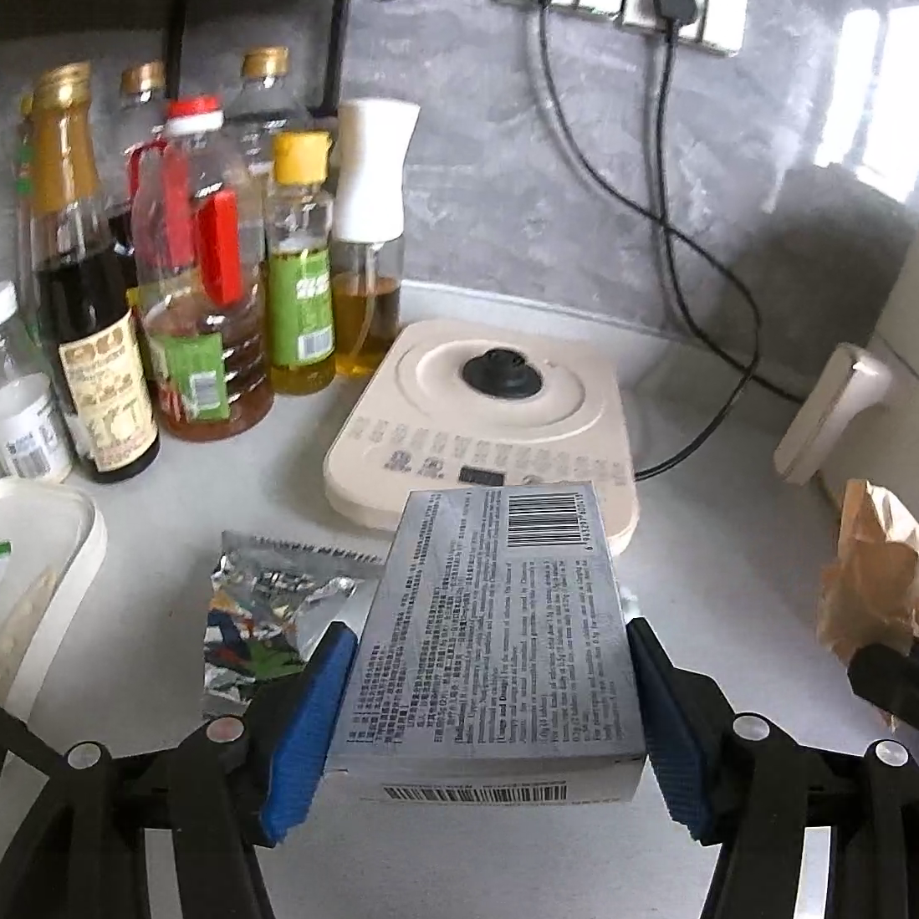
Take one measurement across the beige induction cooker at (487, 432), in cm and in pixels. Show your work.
Actual size ≈ 17.4 cm
Endpoints: (349, 417), (630, 448)
Size in pixels = √((630 − 349)² + (448 − 417)²) = 283 px
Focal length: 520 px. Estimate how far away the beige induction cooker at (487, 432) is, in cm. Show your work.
Distance = focal length × actual size / size in pixels = 520 × 17.4 / 283 = 32.0 cm
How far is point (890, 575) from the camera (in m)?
0.117
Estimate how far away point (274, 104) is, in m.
0.291
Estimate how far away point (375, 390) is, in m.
0.320
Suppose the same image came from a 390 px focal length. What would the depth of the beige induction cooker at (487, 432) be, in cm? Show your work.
Distance = focal length × actual size / size in pixels = 390 × 17.4 / 283 = 24.0 cm
